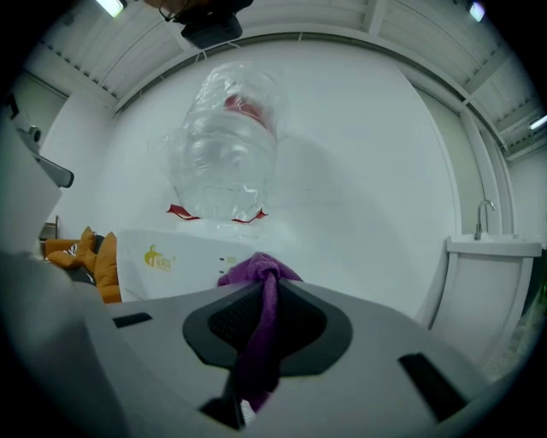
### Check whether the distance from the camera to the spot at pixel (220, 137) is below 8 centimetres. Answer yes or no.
No.

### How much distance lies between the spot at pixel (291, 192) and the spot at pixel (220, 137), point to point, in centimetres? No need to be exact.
~37 centimetres.

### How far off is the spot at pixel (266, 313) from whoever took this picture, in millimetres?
~94 millimetres.

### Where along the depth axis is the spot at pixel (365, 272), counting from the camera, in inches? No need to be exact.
~17 inches.

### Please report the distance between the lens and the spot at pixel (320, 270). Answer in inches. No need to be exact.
~18 inches.

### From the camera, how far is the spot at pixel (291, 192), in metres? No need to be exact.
~0.52 metres.

